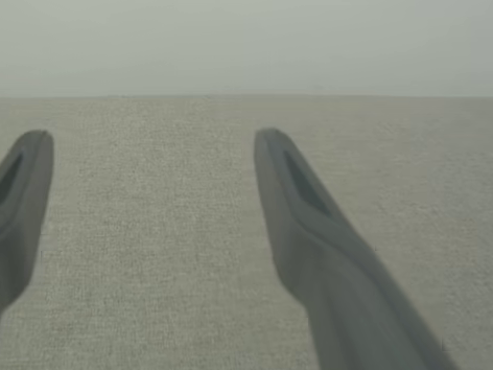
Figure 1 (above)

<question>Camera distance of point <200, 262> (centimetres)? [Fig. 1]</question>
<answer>29.5 cm</answer>
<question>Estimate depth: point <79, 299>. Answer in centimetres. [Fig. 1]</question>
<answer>26.3 cm</answer>
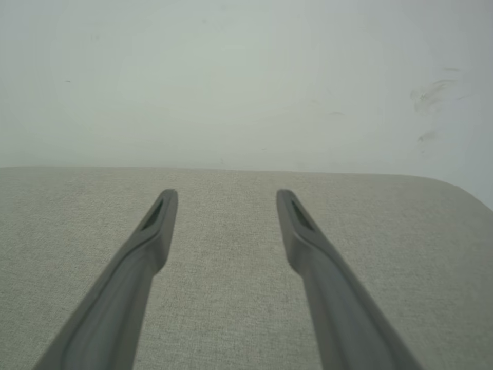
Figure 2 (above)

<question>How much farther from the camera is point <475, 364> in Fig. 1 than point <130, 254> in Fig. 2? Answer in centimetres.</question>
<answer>19.6 cm</answer>
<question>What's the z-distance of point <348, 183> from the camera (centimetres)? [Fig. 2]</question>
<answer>45.1 cm</answer>
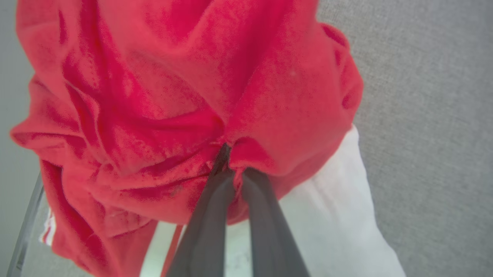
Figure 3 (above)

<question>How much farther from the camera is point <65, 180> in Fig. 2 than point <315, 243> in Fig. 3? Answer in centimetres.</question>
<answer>35.1 cm</answer>
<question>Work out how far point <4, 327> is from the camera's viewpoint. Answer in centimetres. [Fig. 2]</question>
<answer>21.3 cm</answer>
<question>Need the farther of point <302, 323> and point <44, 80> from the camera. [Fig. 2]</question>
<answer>point <44, 80></answer>
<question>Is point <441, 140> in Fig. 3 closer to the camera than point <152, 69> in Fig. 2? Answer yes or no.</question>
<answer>yes</answer>
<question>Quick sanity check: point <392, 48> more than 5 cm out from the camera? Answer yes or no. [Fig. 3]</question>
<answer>yes</answer>
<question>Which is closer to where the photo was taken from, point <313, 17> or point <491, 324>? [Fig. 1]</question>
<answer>point <491, 324></answer>
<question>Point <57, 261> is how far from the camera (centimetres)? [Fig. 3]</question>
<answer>14.3 cm</answer>
